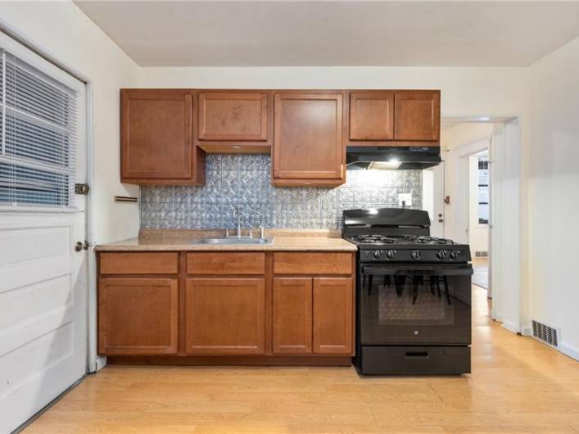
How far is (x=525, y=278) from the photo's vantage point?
3002 millimetres

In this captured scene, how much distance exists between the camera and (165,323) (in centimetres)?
229

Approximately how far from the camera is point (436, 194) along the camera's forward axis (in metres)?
5.29

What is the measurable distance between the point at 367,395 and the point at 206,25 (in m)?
2.60

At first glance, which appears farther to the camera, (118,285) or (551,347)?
(551,347)

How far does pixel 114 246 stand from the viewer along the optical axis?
2264 mm

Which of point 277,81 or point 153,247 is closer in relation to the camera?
point 153,247

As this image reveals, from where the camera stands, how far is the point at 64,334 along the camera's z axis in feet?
6.63

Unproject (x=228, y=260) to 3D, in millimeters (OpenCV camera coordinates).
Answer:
(-421, 300, 2303)

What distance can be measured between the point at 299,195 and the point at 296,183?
27 centimetres

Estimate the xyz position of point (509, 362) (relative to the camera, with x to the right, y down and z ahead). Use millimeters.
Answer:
(1593, 1052, 2452)

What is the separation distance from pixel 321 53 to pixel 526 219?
2289 millimetres

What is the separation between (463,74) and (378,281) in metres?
2.05

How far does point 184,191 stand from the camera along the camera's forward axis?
2948mm

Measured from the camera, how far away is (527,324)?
2.99 m

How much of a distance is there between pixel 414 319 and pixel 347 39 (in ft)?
6.68

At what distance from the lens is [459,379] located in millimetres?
2216

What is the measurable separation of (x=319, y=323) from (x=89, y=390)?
1.49 meters

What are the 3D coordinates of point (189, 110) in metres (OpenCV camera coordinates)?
(-0.77, -0.82, 2.59)

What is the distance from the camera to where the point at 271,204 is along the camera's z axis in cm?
298

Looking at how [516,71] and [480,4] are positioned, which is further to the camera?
[516,71]
